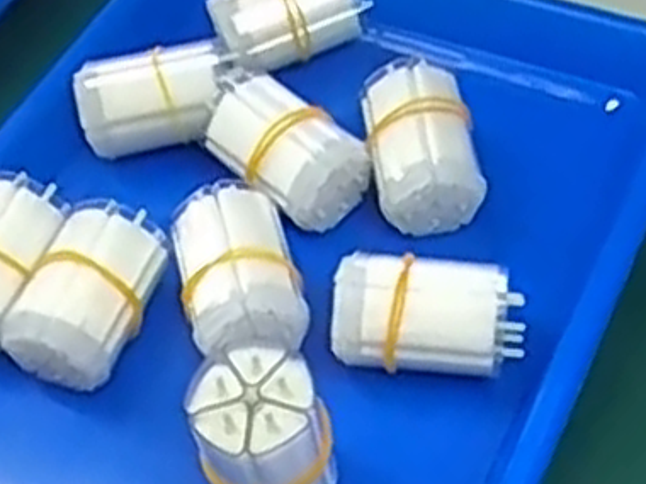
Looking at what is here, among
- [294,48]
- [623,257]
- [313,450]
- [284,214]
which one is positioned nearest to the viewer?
[313,450]

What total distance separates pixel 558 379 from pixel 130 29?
0.838ft

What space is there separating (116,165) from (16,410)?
116 mm

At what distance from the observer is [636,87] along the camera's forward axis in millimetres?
476

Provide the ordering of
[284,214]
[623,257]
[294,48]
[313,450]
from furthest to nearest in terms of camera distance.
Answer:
1. [294,48]
2. [284,214]
3. [623,257]
4. [313,450]

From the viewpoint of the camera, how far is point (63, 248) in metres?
0.42

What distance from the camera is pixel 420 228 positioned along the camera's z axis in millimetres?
444

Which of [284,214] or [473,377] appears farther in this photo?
[284,214]

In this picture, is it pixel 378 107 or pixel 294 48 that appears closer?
pixel 378 107

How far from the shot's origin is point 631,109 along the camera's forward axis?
478mm

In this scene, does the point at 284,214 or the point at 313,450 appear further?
the point at 284,214

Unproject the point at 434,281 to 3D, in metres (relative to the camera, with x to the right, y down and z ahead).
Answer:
(0.038, 0.013, 0.393)

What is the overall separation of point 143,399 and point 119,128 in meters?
0.12

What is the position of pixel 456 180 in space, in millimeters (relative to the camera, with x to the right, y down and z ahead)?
(49, -22, 427)

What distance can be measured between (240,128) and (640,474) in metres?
0.20

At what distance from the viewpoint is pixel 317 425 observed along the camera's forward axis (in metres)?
0.35

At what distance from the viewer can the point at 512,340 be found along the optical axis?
40.3 cm

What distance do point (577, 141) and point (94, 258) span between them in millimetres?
200

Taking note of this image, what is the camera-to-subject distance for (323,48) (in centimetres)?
50.3

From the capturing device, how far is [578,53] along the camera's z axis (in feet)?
1.59

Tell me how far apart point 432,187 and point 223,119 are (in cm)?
8.7

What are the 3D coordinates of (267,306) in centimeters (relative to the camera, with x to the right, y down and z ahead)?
(-1.9, 2.2, 39.8)

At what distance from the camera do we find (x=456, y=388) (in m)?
0.41
